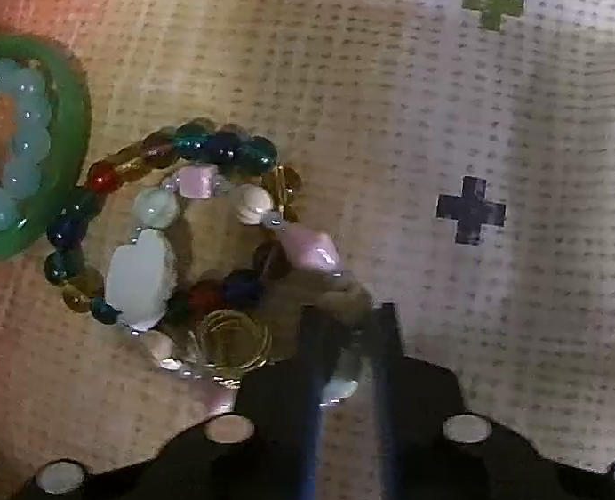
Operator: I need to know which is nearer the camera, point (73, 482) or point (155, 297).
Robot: point (73, 482)
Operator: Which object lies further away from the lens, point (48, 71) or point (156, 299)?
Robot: point (48, 71)
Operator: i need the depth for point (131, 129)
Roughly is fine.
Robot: roughly 143mm
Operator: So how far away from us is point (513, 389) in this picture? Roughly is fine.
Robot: roughly 115mm
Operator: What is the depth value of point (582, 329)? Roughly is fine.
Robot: roughly 114mm
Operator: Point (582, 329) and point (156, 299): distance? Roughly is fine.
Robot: roughly 99mm
